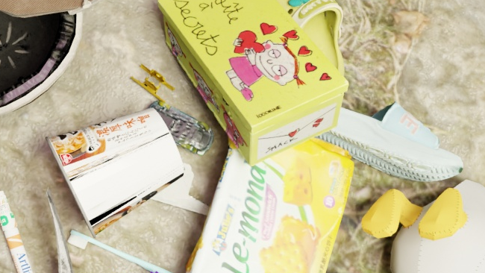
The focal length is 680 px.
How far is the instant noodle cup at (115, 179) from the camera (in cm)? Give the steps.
Edge pixels: (68, 187), (172, 136)
Actual size ≈ 13.0 cm
Size in pixels = √((172 - 68)² + (187 - 136)²) = 116 px
Distance = focal length · actual size / size in pixels = 680 · 13.0 / 116 = 76.2 cm
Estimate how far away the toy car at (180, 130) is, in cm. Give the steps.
Edge pixels: (149, 106), (213, 141)
Actual size ≈ 8.8 cm
Size in pixels = √((213 - 149)² + (141 - 106)²) = 73 px
Distance = focal length · actual size / size in pixels = 680 · 8.8 / 73 = 82.0 cm
